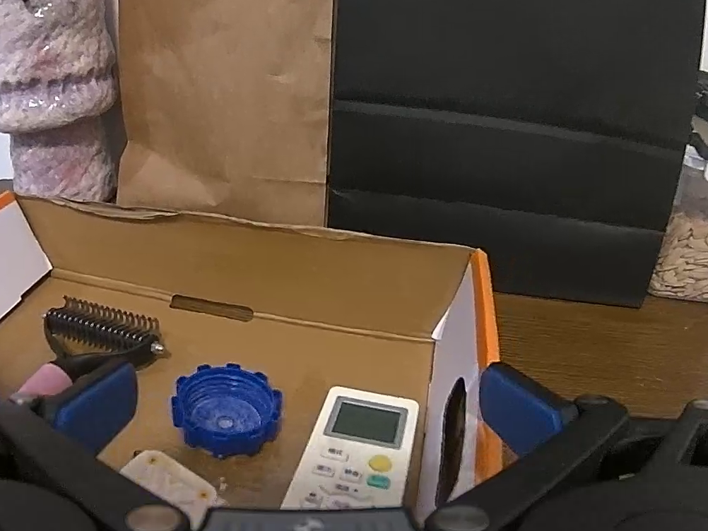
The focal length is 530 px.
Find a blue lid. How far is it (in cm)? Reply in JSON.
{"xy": [226, 410], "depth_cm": 24.3}
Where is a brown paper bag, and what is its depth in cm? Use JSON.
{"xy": [232, 64], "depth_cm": 39.0}
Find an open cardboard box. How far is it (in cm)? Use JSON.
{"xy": [253, 255], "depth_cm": 32.0}
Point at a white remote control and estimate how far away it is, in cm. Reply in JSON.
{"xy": [359, 452], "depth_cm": 22.2}
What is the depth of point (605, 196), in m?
0.32
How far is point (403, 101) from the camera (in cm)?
33.4
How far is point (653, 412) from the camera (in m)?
0.25
